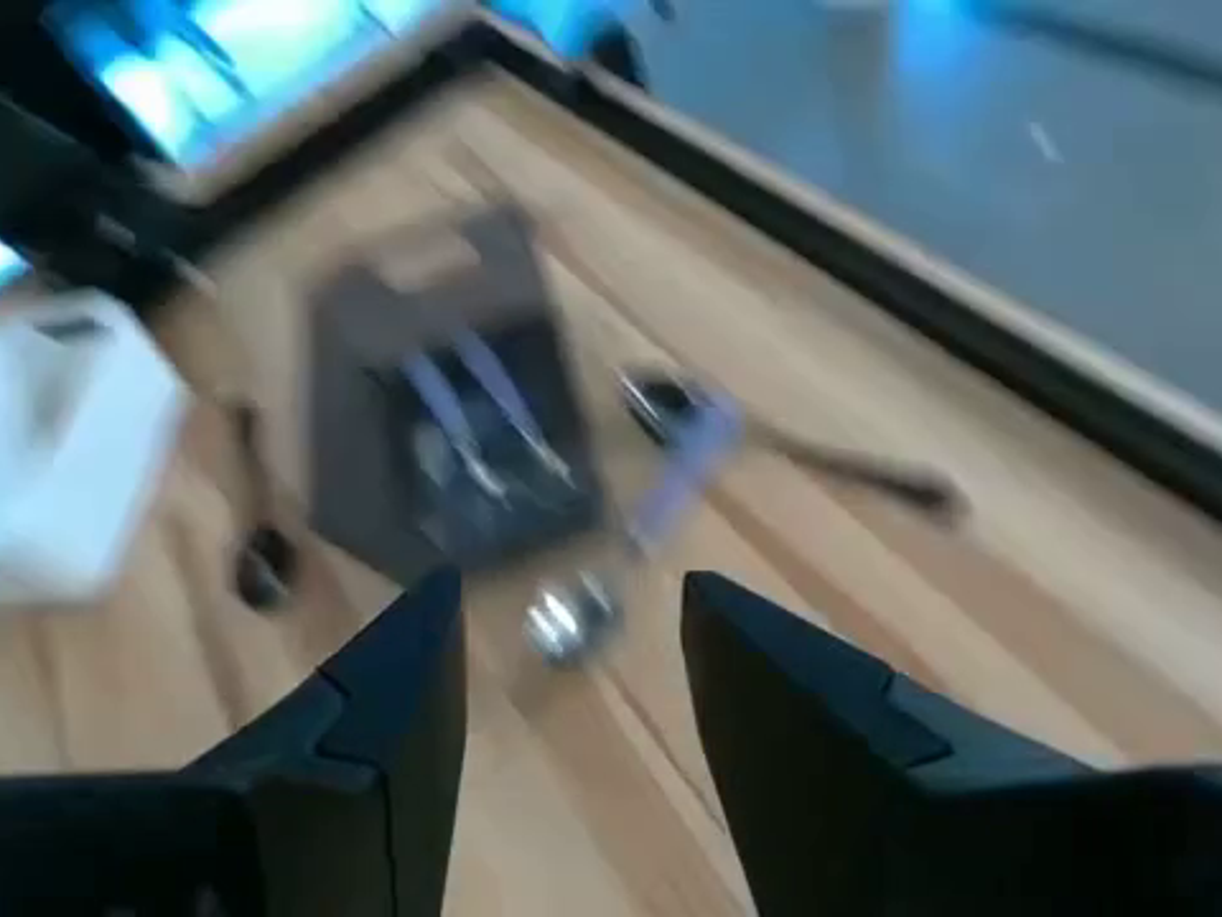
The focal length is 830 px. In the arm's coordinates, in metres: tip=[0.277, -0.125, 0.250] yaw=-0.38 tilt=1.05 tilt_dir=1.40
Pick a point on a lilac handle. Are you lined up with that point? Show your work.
Lilac handle: at (709, 441)
Where the gripper would land if lowered vertically: (782, 914)
Gap right in the image ≈ 0.003 m
Gap up in the image ≈ 0.214 m
Image right, in the arm's axes = (cos(yaw), sin(yaw)) = (cos(-0.38), sin(-0.38)) = (0.929, -0.371)
Image up, in the arm's axes = (-sin(yaw), cos(yaw)) = (0.371, 0.929)
Move = gap right * image right + gap up * image up = 0.003 * (0.929, -0.371) + 0.214 * (0.371, 0.929) = (0.082, 0.198) m
Goal = tip + move = (0.277, -0.125) + (0.082, 0.198) = (0.359, 0.073) m
Length of the move = sqrt(0.082^2 + 0.198^2) = 0.214 m
Lined up (within 0.02 m)? 0.214 >= 0.02, so no
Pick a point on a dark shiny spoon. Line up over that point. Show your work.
Dark shiny spoon: at (266, 556)
Where the gripper would land if lowered vertically: (782, 914)
Gap right in the image ≈ -0.260 m
Gap up in the image ≈ 0.197 m
Image right, in the arm's axes = (cos(yaw), sin(yaw)) = (cos(-0.38), sin(-0.38)) = (0.929, -0.371)
Image up, in the arm's axes = (-sin(yaw), cos(yaw)) = (0.371, 0.929)
Move = gap right * image right + gap up * image up = -0.260 * (0.929, -0.371) + 0.197 * (0.371, 0.929) = (-0.168, 0.279) m
Goal = tip + move = (0.277, -0.125) + (-0.168, 0.279) = (0.109, 0.154) m
Length of the move = sqrt((-0.168)^2 + 0.279^2) = 0.326 m
Lined up before the move (within 0.02 m)? 0.326 >= 0.02, so no
